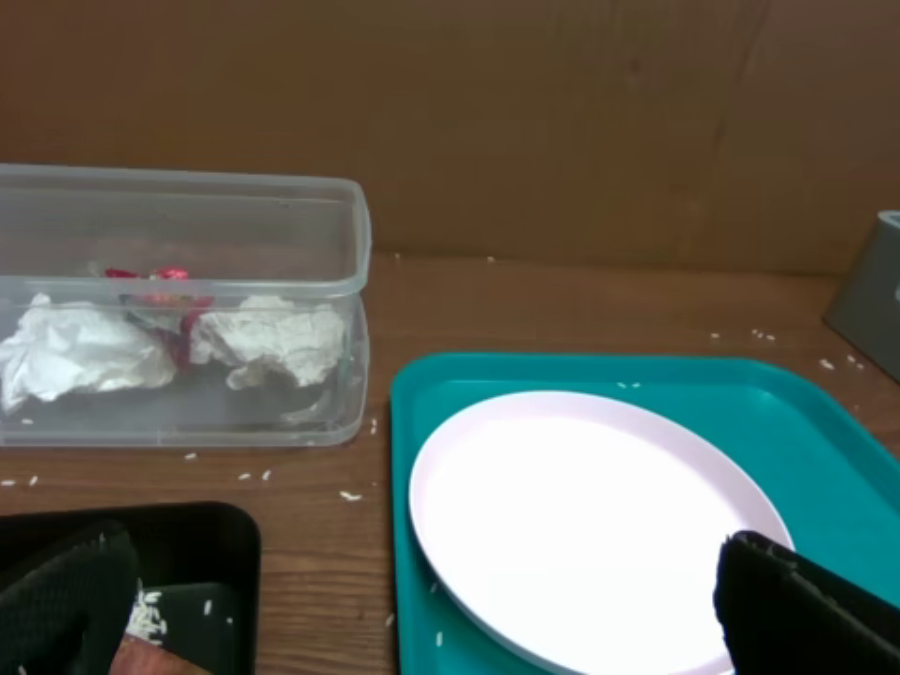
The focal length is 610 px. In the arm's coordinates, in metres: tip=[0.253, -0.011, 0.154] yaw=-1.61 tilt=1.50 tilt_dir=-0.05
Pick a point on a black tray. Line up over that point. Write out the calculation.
Black tray: pixel (195, 540)
Spot straight below the gripper: below the picture
Error right in the picture ≈ -0.087 m
Error up in the picture ≈ 0.116 m
Picture right, in the arm's axes = (cos(yaw), sin(yaw)) = (cos(-1.61), sin(-1.61)) = (-0.039, -0.999)
Picture up, in the arm's axes = (-sin(yaw), cos(yaw)) = (0.999, -0.039)
Move = error right * picture right + error up * picture up = -0.087 * (-0.039, -0.999) + 0.116 * (0.999, -0.039) = (0.119, 0.082) m
Goal = tip + move = (0.253, -0.011) + (0.119, 0.082) = (0.372, 0.071) m
Length of the move = sqrt(0.119^2 + 0.082^2) = 0.145 m
Lined up already (within 0.02 m)? 0.145 >= 0.02, so no
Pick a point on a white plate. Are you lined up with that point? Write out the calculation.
White plate: pixel (580, 503)
Spot straight below the gripper: below the picture
Error right in the picture ≈ 0.096 m
Error up in the picture ≈ 0.173 m
Picture right, in the arm's axes = (cos(yaw), sin(yaw)) = (cos(-1.61), sin(-1.61)) = (-0.039, -0.999)
Picture up, in the arm's axes = (-sin(yaw), cos(yaw)) = (0.999, -0.039)
Move = error right * picture right + error up * picture up = 0.096 * (-0.039, -0.999) + 0.173 * (0.999, -0.039) = (0.169, -0.103) m
Goal = tip + move = (0.253, -0.011) + (0.169, -0.103) = (0.422, -0.114) m
Length of the move = sqrt(0.169^2 + (-0.103)^2) = 0.198 m
Lined up (within 0.02 m)? 0.198 >= 0.02, so no
